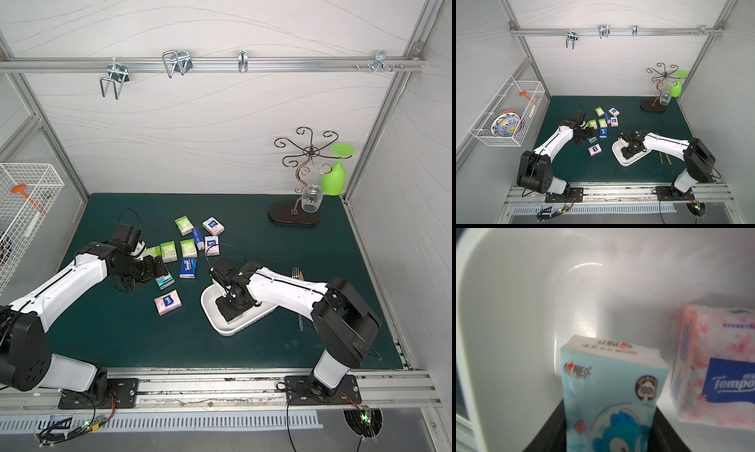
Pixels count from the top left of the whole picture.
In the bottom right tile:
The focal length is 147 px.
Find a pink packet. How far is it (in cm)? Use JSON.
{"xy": [728, 369], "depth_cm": 9.0}
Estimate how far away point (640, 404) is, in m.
0.063
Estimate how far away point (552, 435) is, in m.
0.064
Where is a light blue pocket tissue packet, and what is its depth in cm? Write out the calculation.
Pixel: (607, 380)
Edges: (563, 395), (660, 395)
Size in pixels = 660 - 563 = 97 px
True size ~ 4.3 cm
Distance = focal length * true size / size in pixels = 147 * 4.3 / 97 = 6.5 cm
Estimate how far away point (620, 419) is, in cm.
6.5
